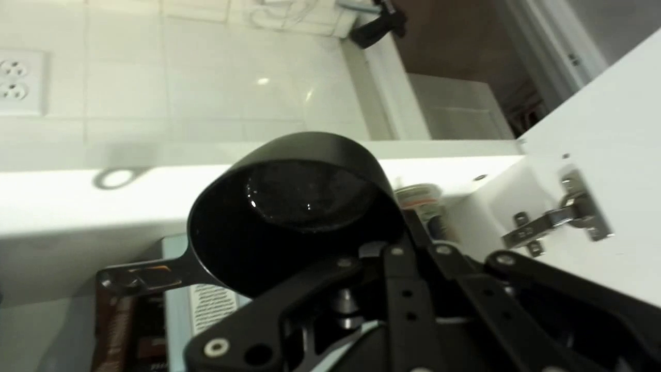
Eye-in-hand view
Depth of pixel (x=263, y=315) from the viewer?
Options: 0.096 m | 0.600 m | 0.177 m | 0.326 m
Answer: 0.096 m
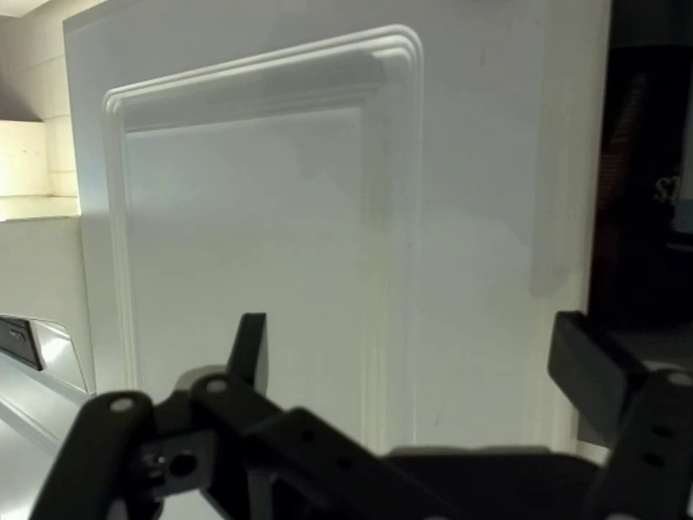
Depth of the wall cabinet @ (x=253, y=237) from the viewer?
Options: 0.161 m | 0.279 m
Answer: 0.279 m
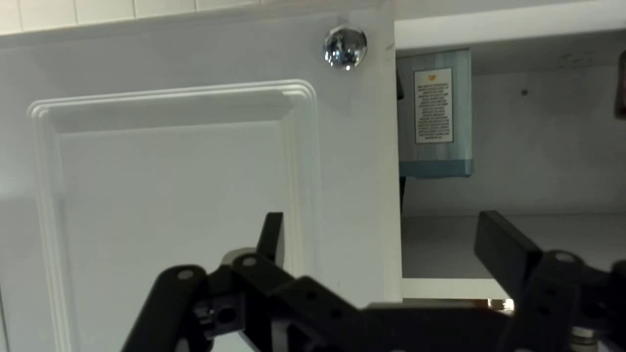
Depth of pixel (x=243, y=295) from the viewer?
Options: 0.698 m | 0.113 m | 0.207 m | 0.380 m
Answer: 0.113 m
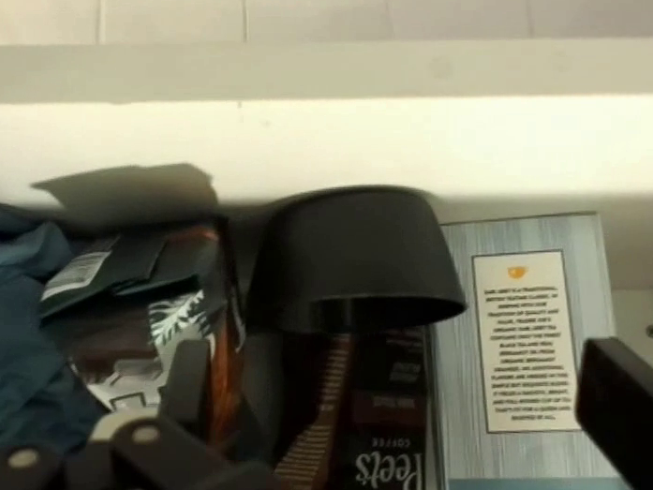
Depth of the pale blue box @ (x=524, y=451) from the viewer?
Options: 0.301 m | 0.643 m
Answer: 0.301 m
